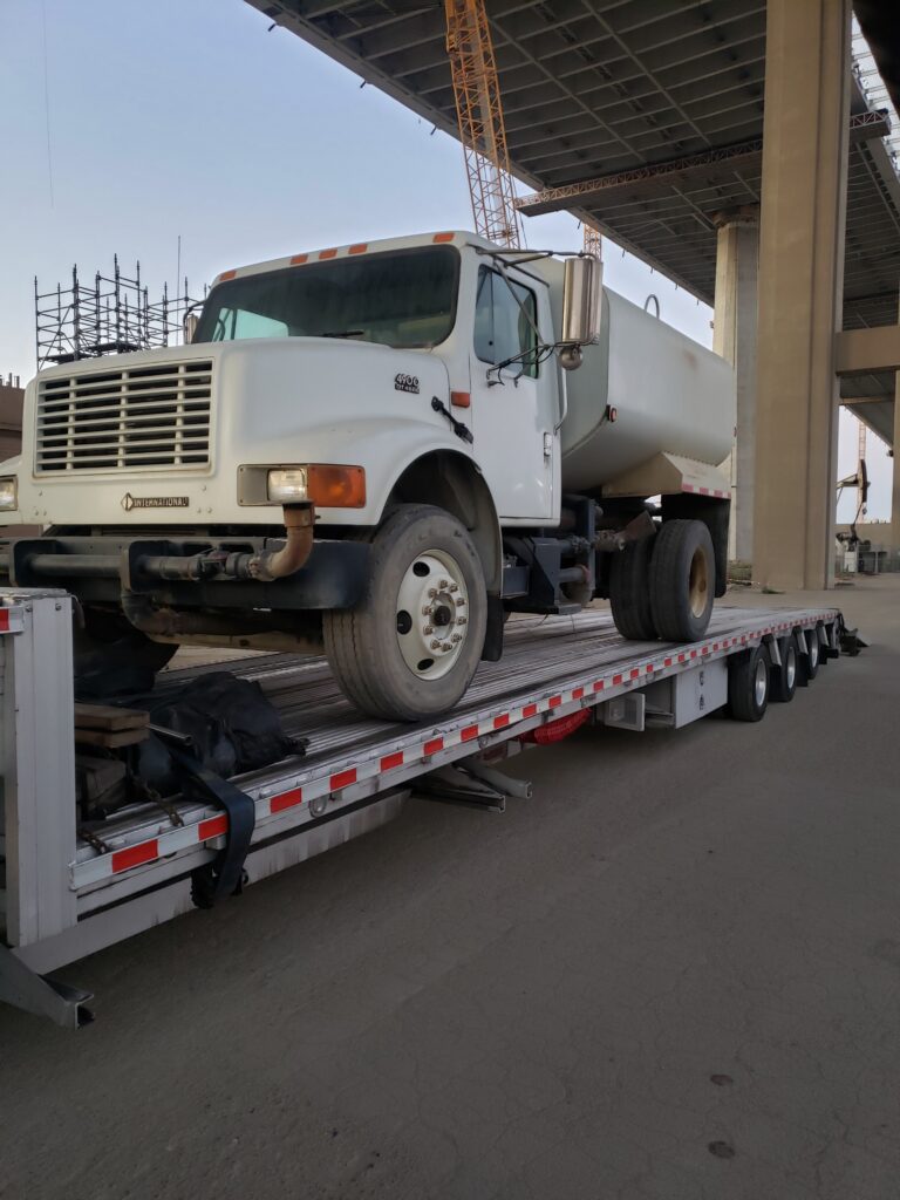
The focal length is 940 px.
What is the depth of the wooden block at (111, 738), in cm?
302.7
